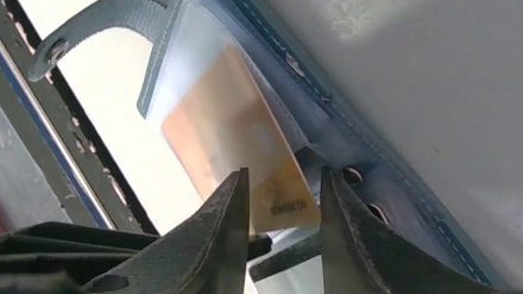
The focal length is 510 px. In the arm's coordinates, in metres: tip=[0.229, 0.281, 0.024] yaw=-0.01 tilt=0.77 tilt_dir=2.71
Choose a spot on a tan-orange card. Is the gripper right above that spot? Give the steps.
Tan-orange card: at (220, 127)
Spot straight below the gripper: (284, 180)
Gap right in the picture: about -0.026 m
Gap up in the picture: about 0.007 m
Picture right, in the arm's axes = (cos(yaw), sin(yaw)) = (cos(-0.01), sin(-0.01)) = (1.000, -0.010)
Picture up, in the arm's axes = (-sin(yaw), cos(yaw)) = (0.010, 1.000)
Move = gap right * picture right + gap up * picture up = -0.026 * (1.000, -0.010) + 0.007 * (0.010, 1.000) = (-0.026, 0.007) m
New position = tip + move = (0.229, 0.281) + (-0.026, 0.007) = (0.203, 0.288) m
Distance to move = sqrt((-0.026)^2 + 0.007^2) = 0.027 m
Lined up (within 0.02 m)? 0.027 >= 0.02, so no
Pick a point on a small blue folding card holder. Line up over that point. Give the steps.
Small blue folding card holder: at (216, 10)
Spot straight below the gripper: (284, 180)
Gap right in the picture: about -0.023 m
Gap up in the picture: about 0.046 m
Picture right, in the arm's axes = (cos(yaw), sin(yaw)) = (cos(-0.01), sin(-0.01)) = (1.000, -0.010)
Picture up, in the arm's axes = (-sin(yaw), cos(yaw)) = (0.010, 1.000)
Move = gap right * picture right + gap up * picture up = -0.023 * (1.000, -0.010) + 0.046 * (0.010, 1.000) = (-0.023, 0.046) m
New position = tip + move = (0.229, 0.281) + (-0.023, 0.046) = (0.206, 0.327) m
Distance to move = sqrt((-0.023)^2 + 0.046^2) = 0.051 m
Lined up before the move (within 0.02 m)? 0.051 >= 0.02, so no
